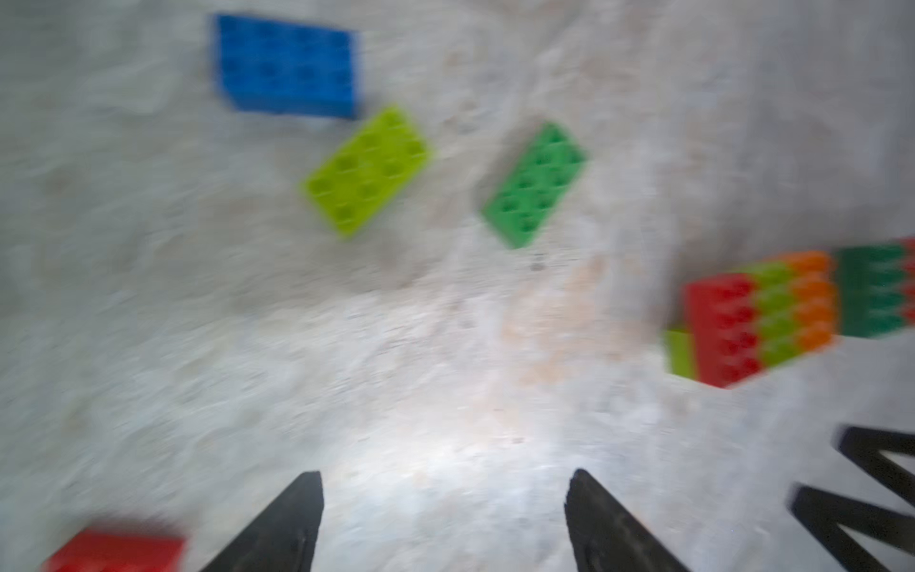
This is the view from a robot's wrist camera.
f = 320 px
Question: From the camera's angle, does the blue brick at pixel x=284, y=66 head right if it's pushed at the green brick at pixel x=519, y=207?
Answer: yes

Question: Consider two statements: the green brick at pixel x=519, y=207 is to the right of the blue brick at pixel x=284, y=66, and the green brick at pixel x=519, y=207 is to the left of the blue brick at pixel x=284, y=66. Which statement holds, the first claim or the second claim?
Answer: the first claim

